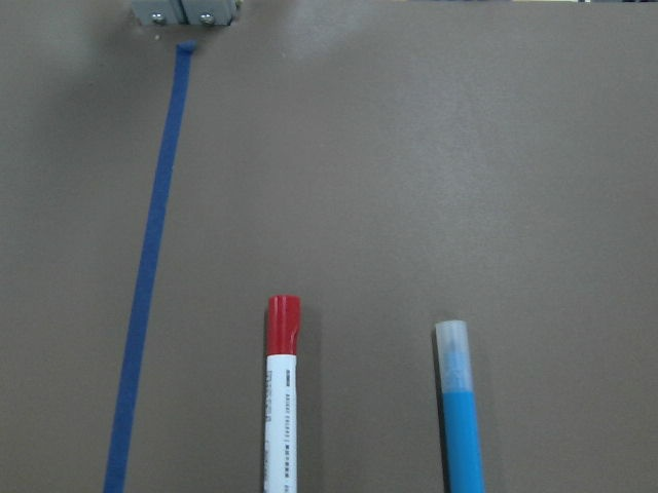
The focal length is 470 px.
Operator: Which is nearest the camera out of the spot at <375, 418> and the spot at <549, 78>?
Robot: spot at <375, 418>
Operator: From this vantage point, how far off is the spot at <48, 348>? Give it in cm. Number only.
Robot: 25.5
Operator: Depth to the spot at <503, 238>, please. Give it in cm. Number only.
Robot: 27.3
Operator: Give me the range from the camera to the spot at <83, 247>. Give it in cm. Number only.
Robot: 27.5
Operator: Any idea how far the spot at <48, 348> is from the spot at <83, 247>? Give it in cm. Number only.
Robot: 5.9
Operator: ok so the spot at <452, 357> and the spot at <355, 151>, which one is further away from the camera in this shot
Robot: spot at <355, 151>
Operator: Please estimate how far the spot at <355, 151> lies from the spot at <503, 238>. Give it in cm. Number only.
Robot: 10.2
